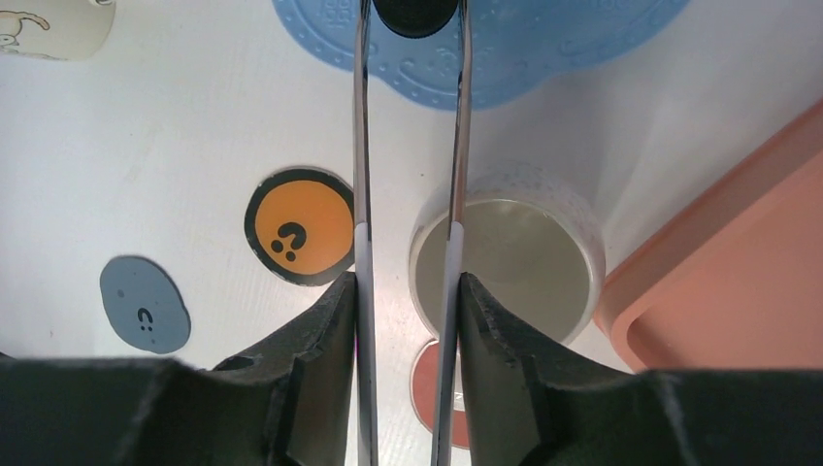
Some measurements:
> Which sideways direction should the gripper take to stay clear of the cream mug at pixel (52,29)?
right
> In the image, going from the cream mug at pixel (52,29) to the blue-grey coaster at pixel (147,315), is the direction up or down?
down
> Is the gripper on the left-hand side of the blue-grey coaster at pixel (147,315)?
no
